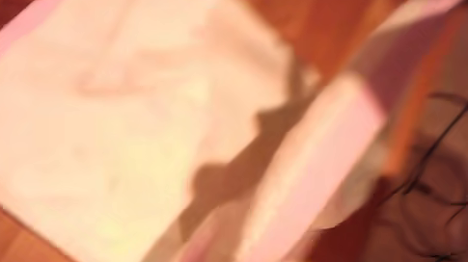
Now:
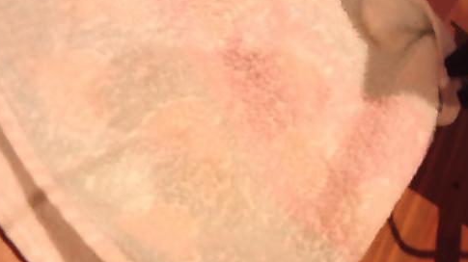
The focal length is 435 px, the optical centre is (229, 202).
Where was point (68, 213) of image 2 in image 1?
out of view
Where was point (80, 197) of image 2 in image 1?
[122, 256]
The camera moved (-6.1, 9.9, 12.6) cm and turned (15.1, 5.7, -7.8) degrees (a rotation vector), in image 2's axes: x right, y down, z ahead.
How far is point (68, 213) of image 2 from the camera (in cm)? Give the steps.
Match in image 1: out of view, so can't triangulate
Depth by eye ≈ 13.3 cm
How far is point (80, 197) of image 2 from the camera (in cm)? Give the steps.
Match in image 1: (122, 256)
Lens distortion: small
Corrected for the turn = (122, 256) rotated by (-15.1, -5.7, 7.8) degrees = (50, 363)
Disparity in y = 363 - 197 = 166 px
Pixels from centre = 363 - 202 = 161 px
Depth = (focal length * move down - pixels from centre * move ahead) / disparity = (435 * 9.9 - 161 * 12.6) / 166 = (4306.5 - 2028.6) / 166 = 2277.9 / 166 = 13.7 cm
